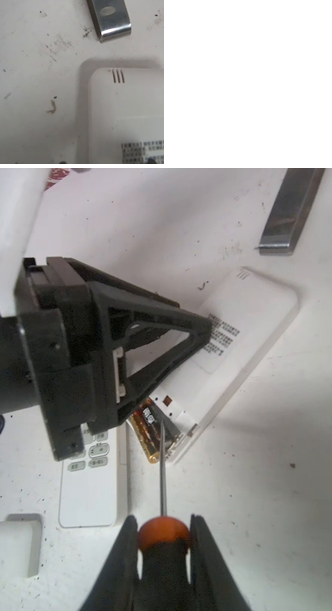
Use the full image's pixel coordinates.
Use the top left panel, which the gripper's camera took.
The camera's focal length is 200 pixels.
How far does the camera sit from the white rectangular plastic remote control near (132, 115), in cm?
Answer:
about 10.5 centimeters
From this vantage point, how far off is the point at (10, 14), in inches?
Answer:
about 4.9 inches
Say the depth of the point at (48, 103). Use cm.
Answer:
about 11.8 centimeters
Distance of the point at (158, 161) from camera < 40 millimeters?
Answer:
no
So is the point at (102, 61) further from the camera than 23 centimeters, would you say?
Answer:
no
